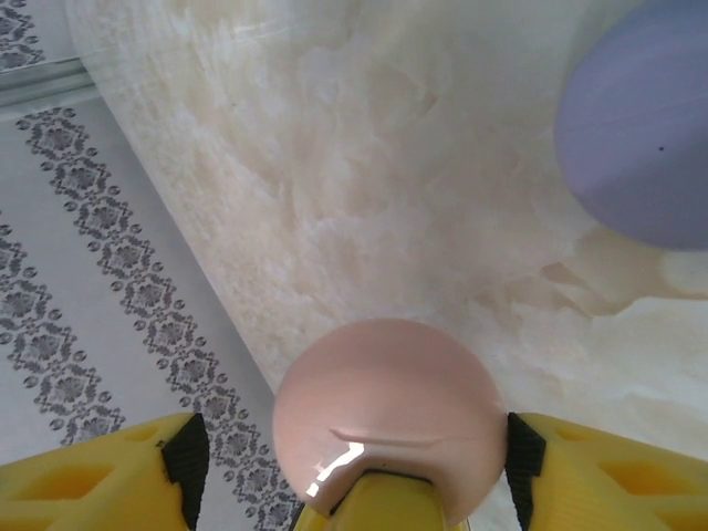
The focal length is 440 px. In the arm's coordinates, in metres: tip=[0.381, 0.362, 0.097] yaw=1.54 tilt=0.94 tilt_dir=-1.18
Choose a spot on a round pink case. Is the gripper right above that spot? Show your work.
Round pink case: at (387, 387)
Where the gripper would land: (357, 434)
Offset right in the image ≈ 0.001 m
Offset up in the image ≈ 0.017 m
Image right, in the arm's axes = (cos(yaw), sin(yaw)) = (cos(1.54), sin(1.54)) = (0.031, 1.000)
Image up, in the arm's axes = (-sin(yaw), cos(yaw)) = (-1.000, 0.031)
Move = offset right × image right + offset up × image up = 0.001 × (0.031, 1.000) + 0.017 × (-1.000, 0.031) = (-0.017, 0.002) m
New position = tip + move = (0.381, 0.362) + (-0.017, 0.002) = (0.364, 0.364) m
Length of the move = √((-0.017)² + 0.002²) = 0.017 m
Lined up (within 0.02 m)? 0.017 < 0.02, so yes
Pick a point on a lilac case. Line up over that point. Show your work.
Lilac case: at (643, 133)
Where the gripper would land: (357, 434)
Offset right in the image ≈ 0.006 m
Offset up in the image ≈ 0.052 m
Image right, in the arm's axes = (cos(yaw), sin(yaw)) = (cos(1.54), sin(1.54)) = (0.031, 1.000)
Image up, in the arm's axes = (-sin(yaw), cos(yaw)) = (-1.000, 0.031)
Move = offset right × image right + offset up × image up = 0.006 × (0.031, 1.000) + 0.052 × (-1.000, 0.031) = (-0.052, 0.008) m
New position = tip + move = (0.381, 0.362) + (-0.052, 0.008) = (0.329, 0.370) m
Length of the move = √((-0.052)² + 0.008²) = 0.053 m
Lined up before the move (within 0.02 m)? 0.053 ≥ 0.02, so no
